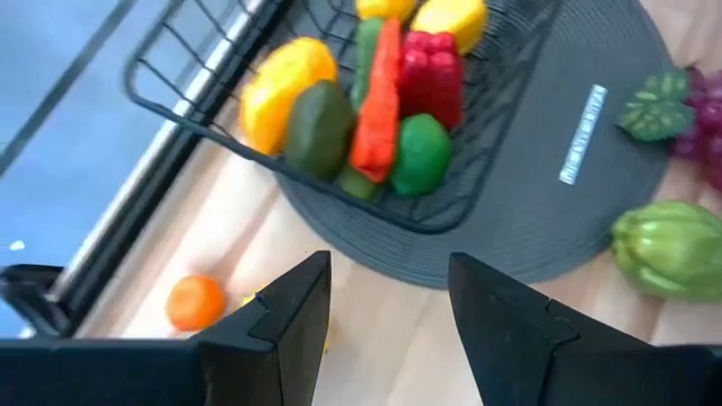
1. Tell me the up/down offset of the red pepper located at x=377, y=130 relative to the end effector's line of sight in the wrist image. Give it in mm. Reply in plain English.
17 millimeters up.
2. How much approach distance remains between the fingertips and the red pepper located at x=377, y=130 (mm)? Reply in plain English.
Close to 168 millimeters.
